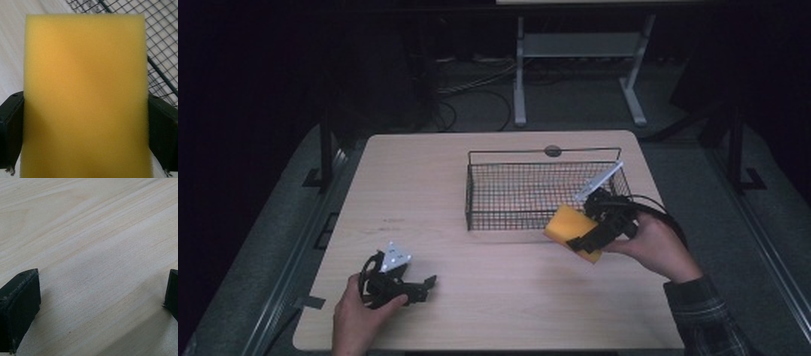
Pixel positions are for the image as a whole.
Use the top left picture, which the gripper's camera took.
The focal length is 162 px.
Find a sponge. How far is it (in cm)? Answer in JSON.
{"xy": [84, 96], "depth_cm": 8.5}
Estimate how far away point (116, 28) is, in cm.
8.8
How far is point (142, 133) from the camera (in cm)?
8.4
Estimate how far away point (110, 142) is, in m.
0.083
